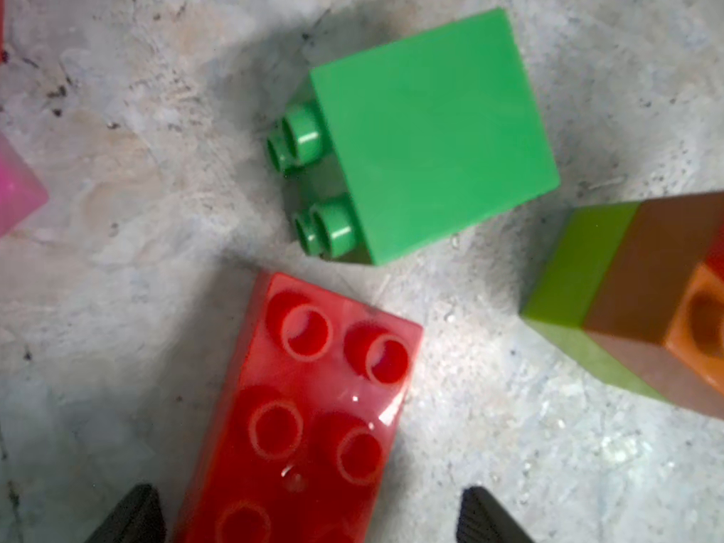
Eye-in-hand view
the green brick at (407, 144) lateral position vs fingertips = 1.6 centimetres right
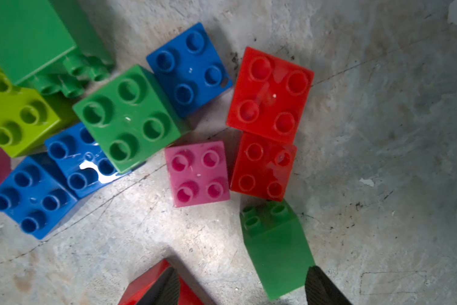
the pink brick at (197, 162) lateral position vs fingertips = 2.3 centimetres left
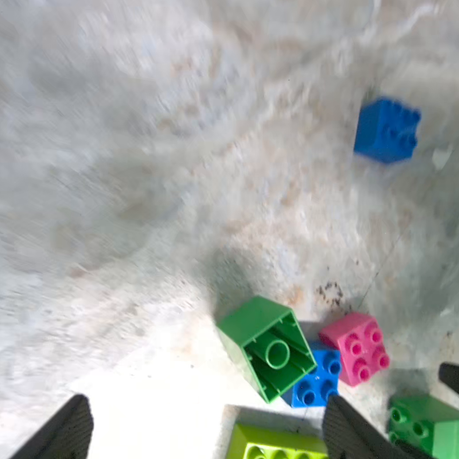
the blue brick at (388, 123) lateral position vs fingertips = 11.9 centimetres right
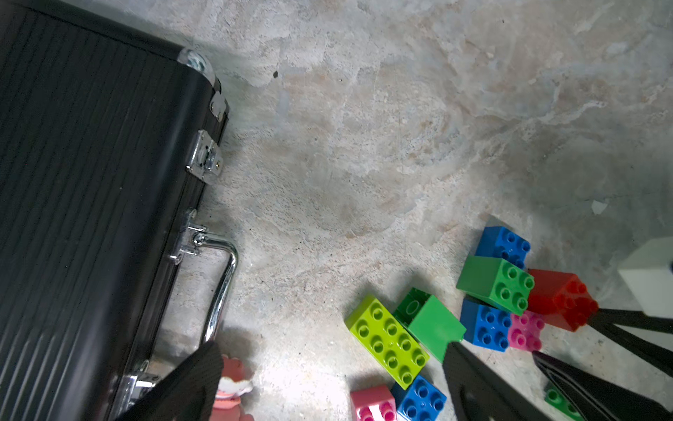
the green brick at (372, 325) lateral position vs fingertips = 3.1 centimetres right
